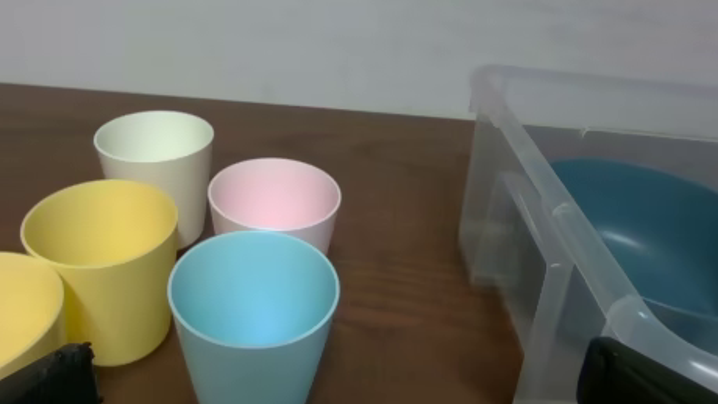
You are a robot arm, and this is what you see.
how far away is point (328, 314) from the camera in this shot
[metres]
0.223 m from the camera.

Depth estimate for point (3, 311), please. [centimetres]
The camera is 24.3 cm from point (3, 311).

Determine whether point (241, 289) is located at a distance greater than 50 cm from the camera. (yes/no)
No

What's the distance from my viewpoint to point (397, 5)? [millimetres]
Looks like 535 mm.

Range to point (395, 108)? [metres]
I'd say 0.603 m.

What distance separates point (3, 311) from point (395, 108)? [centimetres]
45.3 cm

